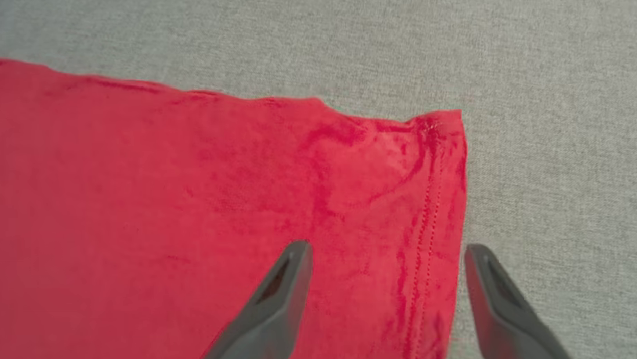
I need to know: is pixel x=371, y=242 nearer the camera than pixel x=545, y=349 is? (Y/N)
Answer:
N.
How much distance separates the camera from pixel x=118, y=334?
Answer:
Around 0.158 meters.
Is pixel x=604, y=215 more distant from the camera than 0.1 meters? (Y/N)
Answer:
Y.
